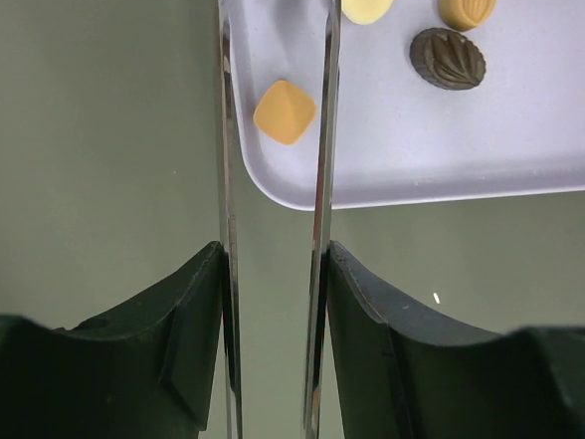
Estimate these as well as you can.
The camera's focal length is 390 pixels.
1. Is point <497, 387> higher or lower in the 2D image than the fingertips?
Lower
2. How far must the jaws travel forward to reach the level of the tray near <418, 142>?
7.2 cm
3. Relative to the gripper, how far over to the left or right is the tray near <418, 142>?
Right 7.5 cm
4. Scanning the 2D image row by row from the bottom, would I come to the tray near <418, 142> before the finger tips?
No
